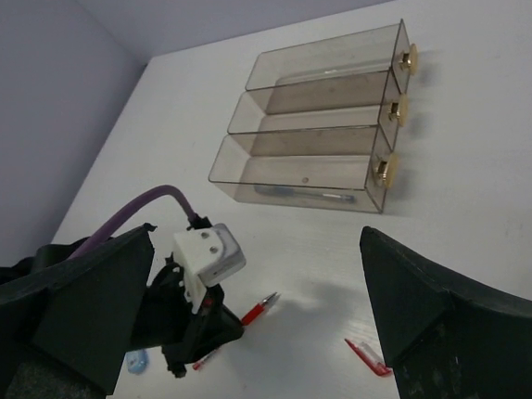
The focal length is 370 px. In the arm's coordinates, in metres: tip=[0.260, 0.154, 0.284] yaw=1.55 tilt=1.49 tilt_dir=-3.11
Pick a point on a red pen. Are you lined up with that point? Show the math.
Red pen: pixel (264, 303)
Where the gripper would land if it went straight down: (412, 349)
Offset right in the picture ~ -0.155 m
Offset up in the picture ~ 0.064 m
Picture right, in the arm's axes = (cos(yaw), sin(yaw)) = (cos(1.55), sin(1.55)) = (0.021, 1.000)
Picture up, in the arm's axes = (-sin(yaw), cos(yaw)) = (-1.000, 0.021)
Move = offset right * picture right + offset up * picture up = -0.155 * (0.021, 1.000) + 0.064 * (-1.000, 0.021) = (-0.067, -0.154) m
Goal = tip + move = (0.260, 0.154) + (-0.067, -0.154) = (0.193, 0.000) m
Distance to move = sqrt((-0.067)**2 + (-0.154)**2) = 0.168 m
Lined up (within 0.02 m)? 0.168 >= 0.02, so no
